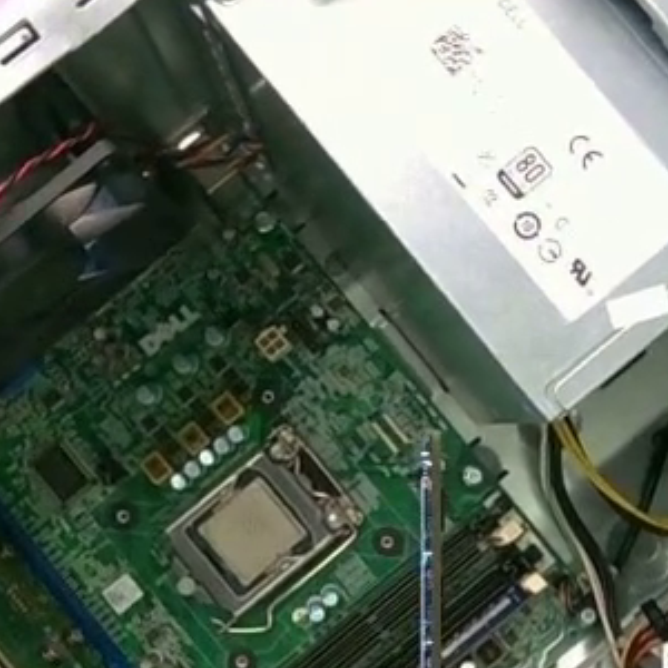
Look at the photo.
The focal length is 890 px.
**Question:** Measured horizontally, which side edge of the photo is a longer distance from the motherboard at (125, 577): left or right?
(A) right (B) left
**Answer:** A

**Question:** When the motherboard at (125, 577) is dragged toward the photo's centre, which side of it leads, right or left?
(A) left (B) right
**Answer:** B

